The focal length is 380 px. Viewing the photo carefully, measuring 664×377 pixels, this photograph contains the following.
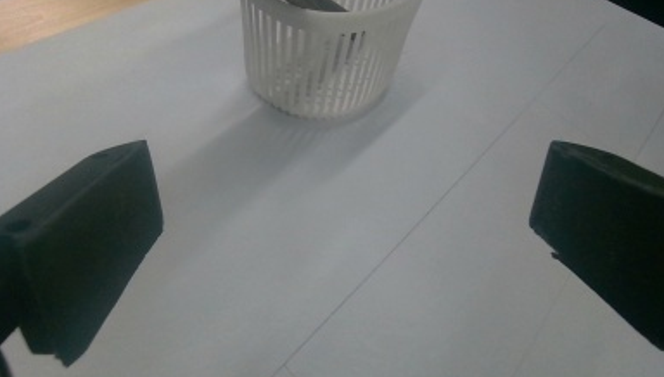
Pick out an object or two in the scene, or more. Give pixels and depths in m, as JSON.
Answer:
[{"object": "basket", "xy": [327, 54], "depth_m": 0.221}]

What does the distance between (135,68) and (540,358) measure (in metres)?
0.334

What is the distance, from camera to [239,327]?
0.644 feet

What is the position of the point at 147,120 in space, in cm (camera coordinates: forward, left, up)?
(25.7, 12.8, 4.8)

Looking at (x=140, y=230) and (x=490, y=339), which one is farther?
(x=490, y=339)

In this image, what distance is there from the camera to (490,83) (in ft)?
1.113

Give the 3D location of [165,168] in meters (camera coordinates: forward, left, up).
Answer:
(0.239, 0.108, 0.013)

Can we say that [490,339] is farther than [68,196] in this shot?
Yes

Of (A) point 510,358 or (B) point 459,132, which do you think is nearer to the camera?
(A) point 510,358

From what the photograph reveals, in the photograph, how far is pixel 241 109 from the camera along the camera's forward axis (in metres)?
0.276

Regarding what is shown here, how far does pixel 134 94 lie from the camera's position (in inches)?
10.52

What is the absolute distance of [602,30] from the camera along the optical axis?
0.418m

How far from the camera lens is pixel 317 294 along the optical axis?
0.697 ft

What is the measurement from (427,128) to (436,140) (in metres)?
0.013

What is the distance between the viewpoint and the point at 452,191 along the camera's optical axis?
268 mm

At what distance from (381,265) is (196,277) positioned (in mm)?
108

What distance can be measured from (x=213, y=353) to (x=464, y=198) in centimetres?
18.8

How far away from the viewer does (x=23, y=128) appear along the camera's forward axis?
237 mm
